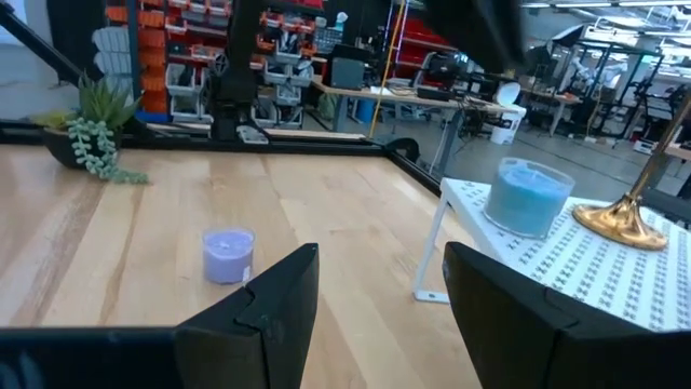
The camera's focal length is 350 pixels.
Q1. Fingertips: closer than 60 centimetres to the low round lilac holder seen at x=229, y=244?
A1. yes

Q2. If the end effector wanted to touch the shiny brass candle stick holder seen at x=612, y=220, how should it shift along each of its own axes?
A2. right 20.4 centimetres, down 6.1 centimetres, forward 15.9 centimetres

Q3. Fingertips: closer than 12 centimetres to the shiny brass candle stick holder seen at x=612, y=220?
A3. no

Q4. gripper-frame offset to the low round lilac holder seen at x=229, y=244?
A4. left 13.1 centimetres, down 11.4 centimetres, forward 21.6 centimetres

